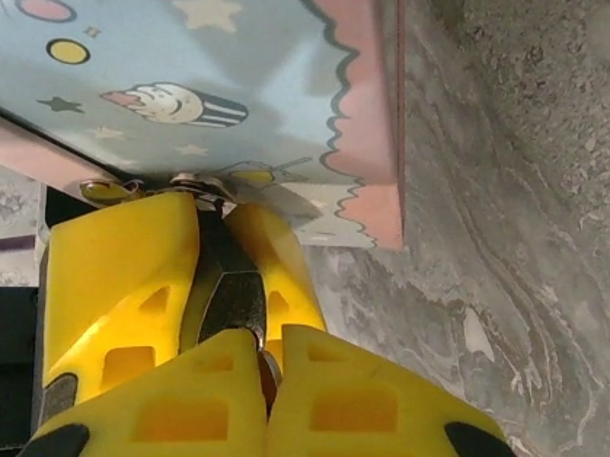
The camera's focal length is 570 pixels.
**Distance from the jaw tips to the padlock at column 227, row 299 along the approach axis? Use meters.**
about 0.008 m

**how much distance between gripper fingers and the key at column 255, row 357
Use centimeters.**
about 1.5 cm

